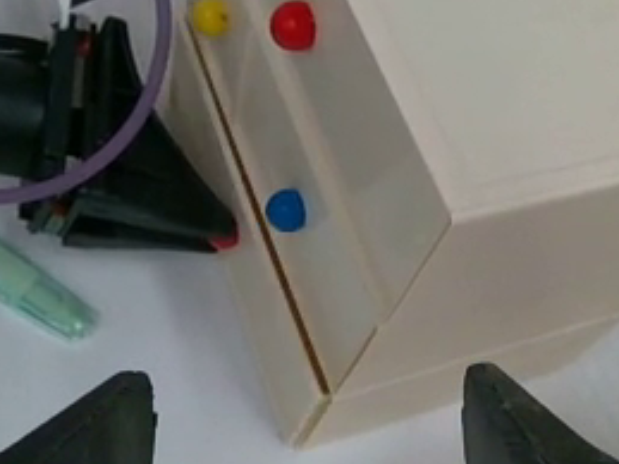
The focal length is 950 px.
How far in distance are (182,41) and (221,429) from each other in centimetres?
21.1

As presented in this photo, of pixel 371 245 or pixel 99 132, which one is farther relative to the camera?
pixel 99 132

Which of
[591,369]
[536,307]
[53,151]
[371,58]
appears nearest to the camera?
[371,58]

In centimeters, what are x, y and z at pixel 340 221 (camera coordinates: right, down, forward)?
(1.2, -0.4, 36.7)

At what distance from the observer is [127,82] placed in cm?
47.2

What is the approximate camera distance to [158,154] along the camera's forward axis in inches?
18.69

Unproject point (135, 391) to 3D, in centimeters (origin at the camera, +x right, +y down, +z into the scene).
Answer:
(-2.5, 2.3, 13.6)

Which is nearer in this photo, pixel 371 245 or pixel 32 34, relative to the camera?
pixel 371 245

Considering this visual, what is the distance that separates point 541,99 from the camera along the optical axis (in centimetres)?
31.4

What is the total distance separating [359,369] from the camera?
0.391 metres

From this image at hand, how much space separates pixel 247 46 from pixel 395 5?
12.1 centimetres

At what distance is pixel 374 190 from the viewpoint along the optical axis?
33.4cm

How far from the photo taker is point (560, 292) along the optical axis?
392 millimetres

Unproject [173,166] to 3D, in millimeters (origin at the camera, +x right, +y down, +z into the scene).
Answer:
(-68, -33, 478)

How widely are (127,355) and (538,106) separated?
0.272m

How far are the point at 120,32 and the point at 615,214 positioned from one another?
0.869 feet

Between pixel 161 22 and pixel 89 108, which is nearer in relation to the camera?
pixel 89 108

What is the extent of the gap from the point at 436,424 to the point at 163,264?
0.173 meters

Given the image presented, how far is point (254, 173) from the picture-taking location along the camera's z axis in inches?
18.13

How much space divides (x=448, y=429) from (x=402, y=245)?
21.9cm

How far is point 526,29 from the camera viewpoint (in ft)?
1.080

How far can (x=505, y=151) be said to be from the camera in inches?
11.81

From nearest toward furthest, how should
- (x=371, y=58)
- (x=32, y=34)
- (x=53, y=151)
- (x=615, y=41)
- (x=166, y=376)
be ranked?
(x=371, y=58), (x=615, y=41), (x=53, y=151), (x=166, y=376), (x=32, y=34)
